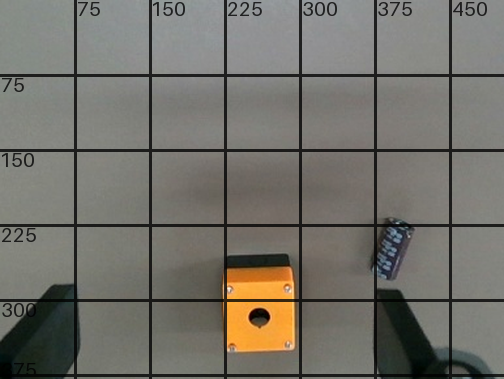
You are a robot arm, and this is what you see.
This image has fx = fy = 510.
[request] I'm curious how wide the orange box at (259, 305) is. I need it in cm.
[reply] Roughly 7.3 cm.
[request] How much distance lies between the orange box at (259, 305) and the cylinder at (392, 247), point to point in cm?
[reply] Roughly 15.4 cm.
